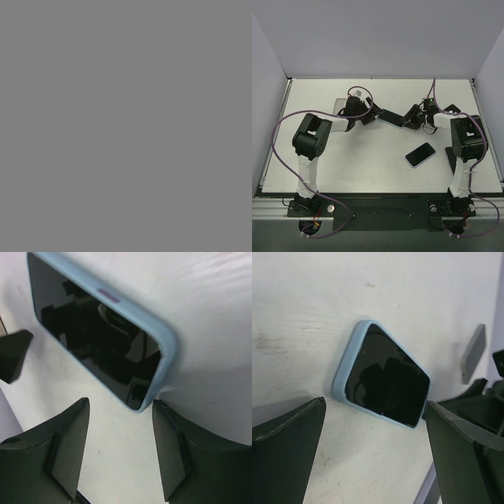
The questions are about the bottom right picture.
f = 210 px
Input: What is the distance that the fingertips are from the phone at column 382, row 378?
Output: About 1.9 inches straight-line.
